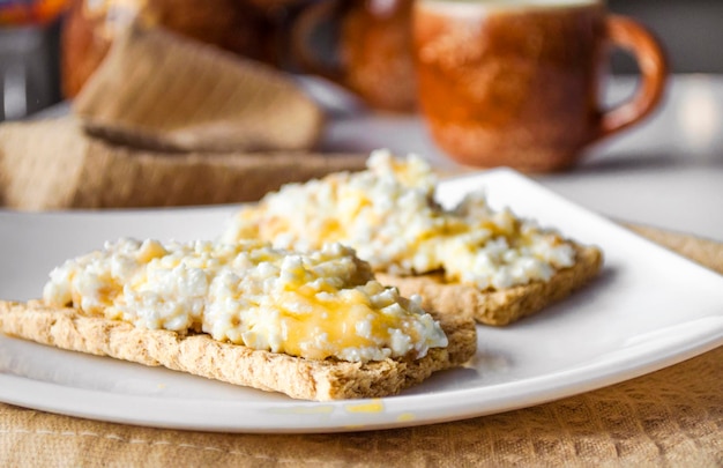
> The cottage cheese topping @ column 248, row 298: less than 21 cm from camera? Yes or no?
no
